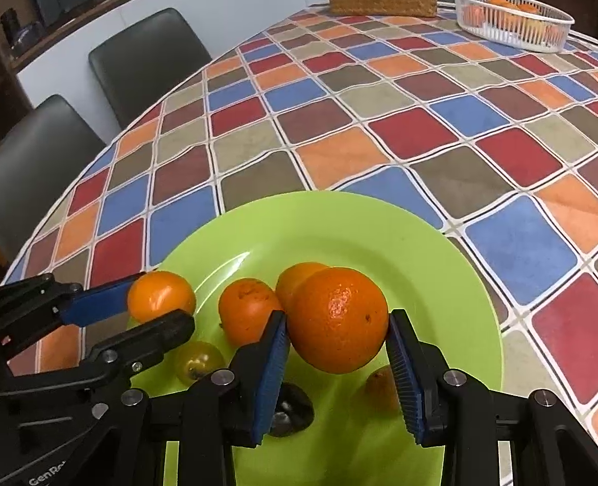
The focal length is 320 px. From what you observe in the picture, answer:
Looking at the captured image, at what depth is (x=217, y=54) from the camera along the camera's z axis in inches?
42.97

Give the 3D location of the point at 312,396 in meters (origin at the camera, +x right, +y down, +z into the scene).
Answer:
(0.005, 0.080, 0.151)

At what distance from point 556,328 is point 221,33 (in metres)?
1.39

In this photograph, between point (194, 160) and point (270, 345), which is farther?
point (194, 160)

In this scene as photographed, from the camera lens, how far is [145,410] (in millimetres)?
67

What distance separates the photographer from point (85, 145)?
0.64 metres

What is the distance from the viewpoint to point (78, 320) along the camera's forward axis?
0.436ft

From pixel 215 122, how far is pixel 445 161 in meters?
0.27

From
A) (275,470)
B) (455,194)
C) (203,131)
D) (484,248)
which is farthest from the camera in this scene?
(203,131)

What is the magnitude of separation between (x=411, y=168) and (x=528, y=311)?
144 millimetres

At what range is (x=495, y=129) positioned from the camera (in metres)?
0.25

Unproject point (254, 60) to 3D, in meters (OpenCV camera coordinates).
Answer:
(-0.088, -0.322, 0.490)

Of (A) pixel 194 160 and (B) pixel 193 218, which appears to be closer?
(B) pixel 193 218

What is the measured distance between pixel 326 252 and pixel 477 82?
1.019ft

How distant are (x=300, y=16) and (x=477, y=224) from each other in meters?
0.77

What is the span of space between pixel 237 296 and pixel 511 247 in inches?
6.90

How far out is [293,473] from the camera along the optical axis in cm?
12.7

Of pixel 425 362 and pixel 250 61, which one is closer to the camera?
pixel 425 362

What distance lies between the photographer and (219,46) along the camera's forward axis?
1.09 metres

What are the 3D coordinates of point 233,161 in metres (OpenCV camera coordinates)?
(-0.066, -0.079, 0.299)

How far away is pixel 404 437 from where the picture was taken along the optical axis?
0.404ft

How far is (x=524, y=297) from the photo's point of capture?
0.15m

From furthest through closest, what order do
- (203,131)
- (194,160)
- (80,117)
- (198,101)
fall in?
(80,117) > (198,101) > (203,131) > (194,160)
